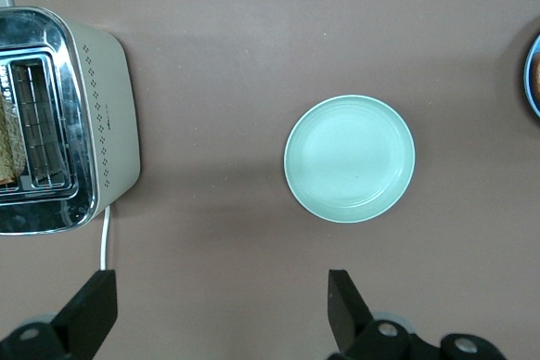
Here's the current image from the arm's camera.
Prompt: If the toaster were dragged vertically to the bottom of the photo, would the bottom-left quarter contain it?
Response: Yes

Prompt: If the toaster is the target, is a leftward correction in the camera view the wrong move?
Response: No

